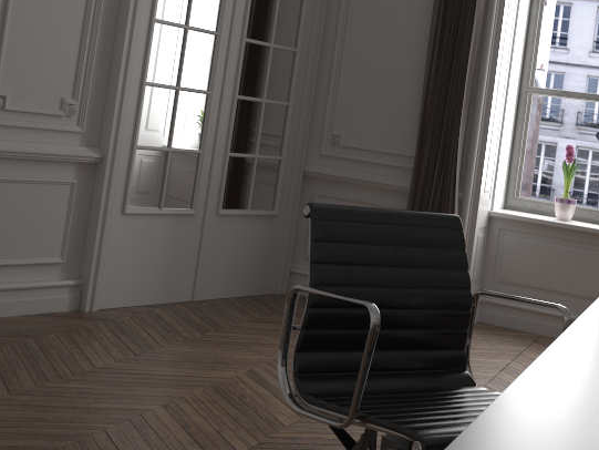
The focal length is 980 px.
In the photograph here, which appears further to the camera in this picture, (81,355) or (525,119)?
(525,119)

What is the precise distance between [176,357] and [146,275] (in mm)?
997

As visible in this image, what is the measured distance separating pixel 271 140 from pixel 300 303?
0.99m

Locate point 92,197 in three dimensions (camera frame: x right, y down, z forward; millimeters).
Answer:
(-1045, -140, 5007)

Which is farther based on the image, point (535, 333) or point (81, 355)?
point (535, 333)

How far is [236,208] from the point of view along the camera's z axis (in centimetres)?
578

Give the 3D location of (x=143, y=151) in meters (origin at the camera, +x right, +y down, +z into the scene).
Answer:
(-0.82, -0.39, 5.15)

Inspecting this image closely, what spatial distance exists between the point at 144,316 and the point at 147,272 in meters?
0.30

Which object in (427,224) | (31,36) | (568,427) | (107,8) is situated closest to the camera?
(568,427)

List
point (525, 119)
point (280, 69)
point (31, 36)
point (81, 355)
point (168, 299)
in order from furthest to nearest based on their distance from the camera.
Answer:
point (525, 119)
point (280, 69)
point (168, 299)
point (31, 36)
point (81, 355)

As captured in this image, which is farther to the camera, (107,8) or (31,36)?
(107,8)

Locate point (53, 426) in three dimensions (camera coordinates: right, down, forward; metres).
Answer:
(-0.81, 0.65, 3.38)

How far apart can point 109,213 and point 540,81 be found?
525cm

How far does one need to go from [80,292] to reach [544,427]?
3.93 metres

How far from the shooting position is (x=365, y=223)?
2421 millimetres

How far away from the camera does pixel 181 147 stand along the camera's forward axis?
5351 millimetres

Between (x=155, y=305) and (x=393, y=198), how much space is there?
5.23ft

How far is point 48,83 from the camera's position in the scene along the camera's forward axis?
4.68 meters

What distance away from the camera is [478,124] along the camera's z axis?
5736 mm

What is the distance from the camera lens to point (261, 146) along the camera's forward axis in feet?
19.2

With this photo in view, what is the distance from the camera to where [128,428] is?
3.46 m

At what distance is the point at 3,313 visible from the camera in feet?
15.4

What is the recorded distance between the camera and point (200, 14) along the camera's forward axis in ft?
17.3
